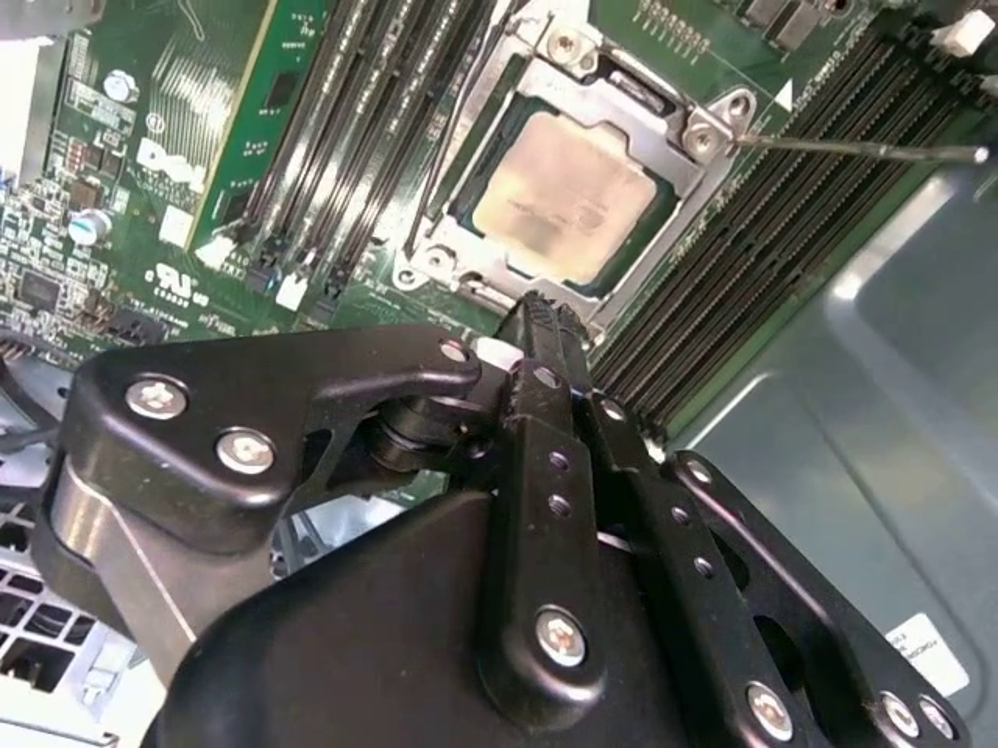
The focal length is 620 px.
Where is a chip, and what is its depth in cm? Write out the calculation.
Location: (566, 195)
Opposite edges: (517, 269), (612, 128)
Apparent size = √((612 - 517)² + (269 - 128)²) = 170 px
Real size ≈ 4.8 cm
Distance = focal length × real size / apparent size = 620 × 4.8 / 170 = 17.5 cm
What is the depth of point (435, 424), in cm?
10.8
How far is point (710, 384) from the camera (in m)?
0.222
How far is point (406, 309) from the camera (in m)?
0.206
